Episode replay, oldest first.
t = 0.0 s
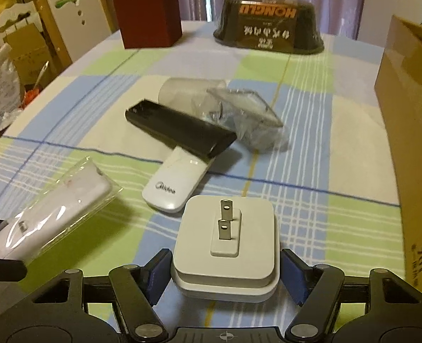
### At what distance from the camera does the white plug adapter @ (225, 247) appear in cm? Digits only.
12.5

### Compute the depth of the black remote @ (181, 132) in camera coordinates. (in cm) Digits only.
25.6

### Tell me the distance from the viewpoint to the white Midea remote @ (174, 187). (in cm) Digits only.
22.3

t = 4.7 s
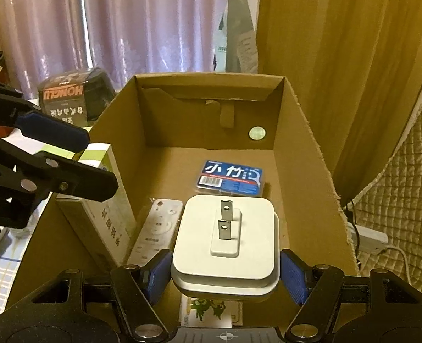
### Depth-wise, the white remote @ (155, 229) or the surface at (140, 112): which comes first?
white remote @ (155, 229)

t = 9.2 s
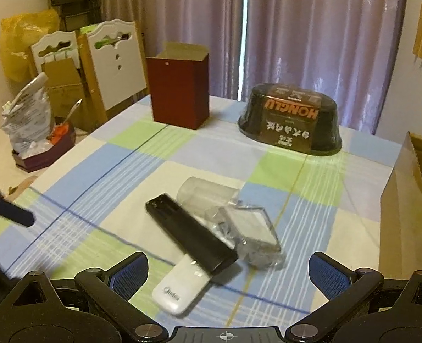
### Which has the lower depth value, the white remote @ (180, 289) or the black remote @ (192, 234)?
white remote

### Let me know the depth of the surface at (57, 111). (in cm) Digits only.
109.1

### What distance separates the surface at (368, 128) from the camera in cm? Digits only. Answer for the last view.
125.5

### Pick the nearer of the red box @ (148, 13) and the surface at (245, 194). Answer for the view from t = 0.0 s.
surface at (245, 194)

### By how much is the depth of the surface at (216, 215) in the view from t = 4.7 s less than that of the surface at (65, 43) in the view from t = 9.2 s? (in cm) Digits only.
106.9

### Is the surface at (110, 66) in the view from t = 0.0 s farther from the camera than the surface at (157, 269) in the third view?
Yes

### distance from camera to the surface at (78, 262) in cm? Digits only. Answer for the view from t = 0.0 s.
19.3

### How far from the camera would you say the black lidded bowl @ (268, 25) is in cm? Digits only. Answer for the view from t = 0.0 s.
40.2

